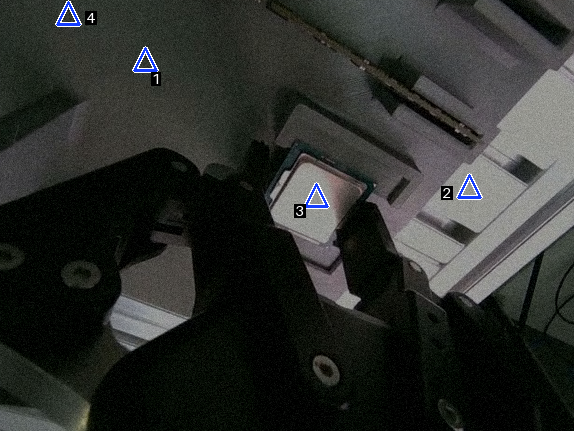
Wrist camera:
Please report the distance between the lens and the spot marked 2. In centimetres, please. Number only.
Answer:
16.7
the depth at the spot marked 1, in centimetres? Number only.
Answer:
12.9
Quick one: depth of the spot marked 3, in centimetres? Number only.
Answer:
14.5
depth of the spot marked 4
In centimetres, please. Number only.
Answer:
12.1
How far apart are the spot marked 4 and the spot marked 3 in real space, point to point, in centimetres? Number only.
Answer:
10.6
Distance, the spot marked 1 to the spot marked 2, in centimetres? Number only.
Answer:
14.5
